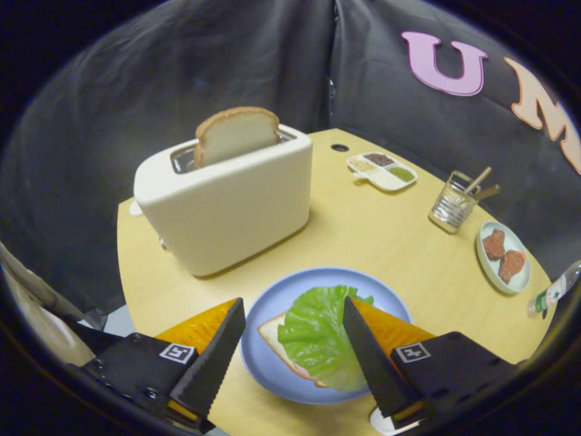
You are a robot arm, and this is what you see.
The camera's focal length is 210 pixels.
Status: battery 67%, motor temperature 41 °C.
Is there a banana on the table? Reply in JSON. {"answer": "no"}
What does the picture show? A two-jawed gripper is over a blue plate with bread and lettuce, on a pale table that also holds a toaster and small dishes of food.
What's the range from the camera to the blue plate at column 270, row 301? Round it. 23 centimeters
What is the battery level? The battery level is 67%.
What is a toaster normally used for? It is used to brown slices of bread with heat.
